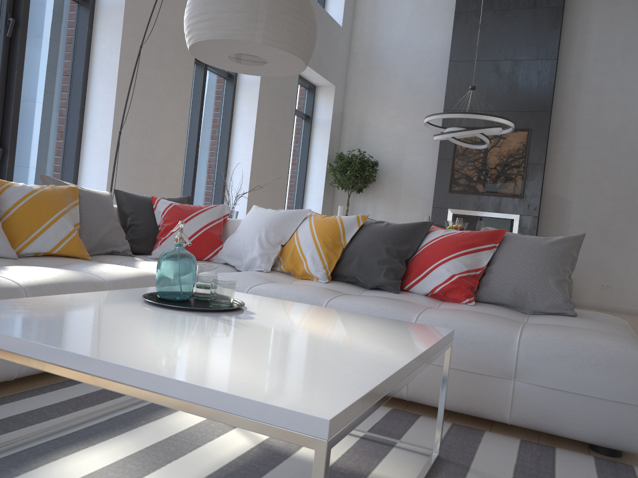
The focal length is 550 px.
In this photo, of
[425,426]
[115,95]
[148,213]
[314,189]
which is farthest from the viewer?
[314,189]

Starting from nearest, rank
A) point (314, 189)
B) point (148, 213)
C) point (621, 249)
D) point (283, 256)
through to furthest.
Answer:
point (283, 256) < point (148, 213) < point (621, 249) < point (314, 189)

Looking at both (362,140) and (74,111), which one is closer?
(74,111)

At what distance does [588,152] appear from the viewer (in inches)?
307

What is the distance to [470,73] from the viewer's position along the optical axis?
26.8ft

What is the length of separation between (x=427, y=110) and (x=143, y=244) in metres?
6.26

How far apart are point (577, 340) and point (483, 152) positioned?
633 centimetres

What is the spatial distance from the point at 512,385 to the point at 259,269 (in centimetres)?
160

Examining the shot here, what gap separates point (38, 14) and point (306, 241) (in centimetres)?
314

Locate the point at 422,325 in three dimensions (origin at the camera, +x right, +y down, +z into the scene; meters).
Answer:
(0.35, 0.29, 1.87)

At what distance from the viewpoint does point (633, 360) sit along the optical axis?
1983mm

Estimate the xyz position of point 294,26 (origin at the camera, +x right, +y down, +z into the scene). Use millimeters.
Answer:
(-103, -893, 2320)

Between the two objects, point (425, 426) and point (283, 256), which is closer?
point (425, 426)

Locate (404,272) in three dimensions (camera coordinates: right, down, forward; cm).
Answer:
(45, 18, 295)

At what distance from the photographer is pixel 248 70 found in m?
2.70

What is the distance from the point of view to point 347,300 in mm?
2508

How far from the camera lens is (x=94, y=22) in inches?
190

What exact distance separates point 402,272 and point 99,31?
142 inches

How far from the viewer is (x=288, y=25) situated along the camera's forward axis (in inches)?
90.6

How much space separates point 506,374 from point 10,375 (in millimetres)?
1853

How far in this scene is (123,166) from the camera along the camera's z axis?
4874 mm

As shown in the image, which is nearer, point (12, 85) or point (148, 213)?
point (148, 213)

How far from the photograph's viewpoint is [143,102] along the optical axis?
16.5 feet
